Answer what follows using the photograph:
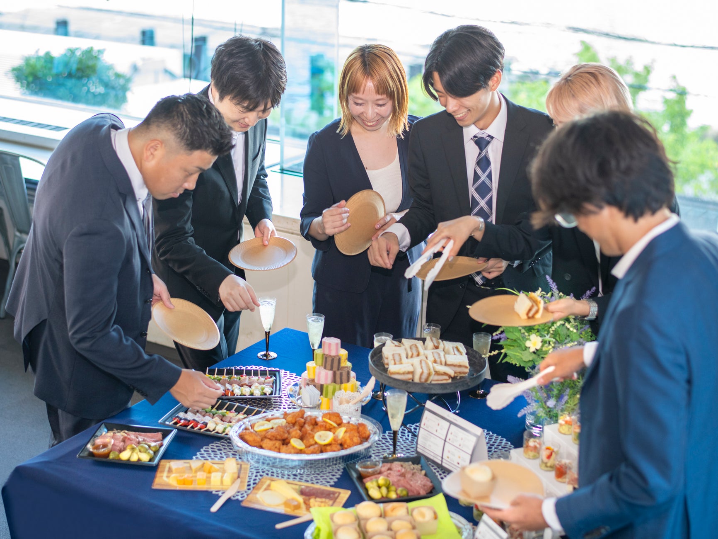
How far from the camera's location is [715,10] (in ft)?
9.52

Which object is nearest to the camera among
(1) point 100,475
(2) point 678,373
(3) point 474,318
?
(2) point 678,373

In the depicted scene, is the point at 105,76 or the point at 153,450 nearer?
the point at 153,450

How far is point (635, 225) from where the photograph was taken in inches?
42.4

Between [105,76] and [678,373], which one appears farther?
[105,76]

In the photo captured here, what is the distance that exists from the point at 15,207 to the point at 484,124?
3284 millimetres

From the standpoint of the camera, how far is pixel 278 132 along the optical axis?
14.7 feet

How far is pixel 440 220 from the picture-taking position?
8.14 ft

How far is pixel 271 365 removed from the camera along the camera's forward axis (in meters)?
2.25

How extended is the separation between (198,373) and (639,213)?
1.27 meters

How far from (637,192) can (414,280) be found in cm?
167

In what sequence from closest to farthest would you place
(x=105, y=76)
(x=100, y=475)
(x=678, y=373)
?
(x=678, y=373)
(x=100, y=475)
(x=105, y=76)

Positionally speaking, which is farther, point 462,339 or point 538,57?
point 538,57

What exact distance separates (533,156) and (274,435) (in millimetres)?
1317

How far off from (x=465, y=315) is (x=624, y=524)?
1342 mm

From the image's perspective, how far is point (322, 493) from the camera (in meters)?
1.53

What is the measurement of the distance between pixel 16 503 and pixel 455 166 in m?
1.67

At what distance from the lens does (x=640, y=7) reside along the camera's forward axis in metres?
3.01

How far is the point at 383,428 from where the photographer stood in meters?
1.88

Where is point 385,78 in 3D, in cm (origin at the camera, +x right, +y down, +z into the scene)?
(9, -67, 238)

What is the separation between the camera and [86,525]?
1550 millimetres

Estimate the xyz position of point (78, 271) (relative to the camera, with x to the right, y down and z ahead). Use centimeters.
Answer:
(-68, 1, 165)

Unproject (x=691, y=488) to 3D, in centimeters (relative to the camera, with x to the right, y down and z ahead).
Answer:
(55, 36, 113)
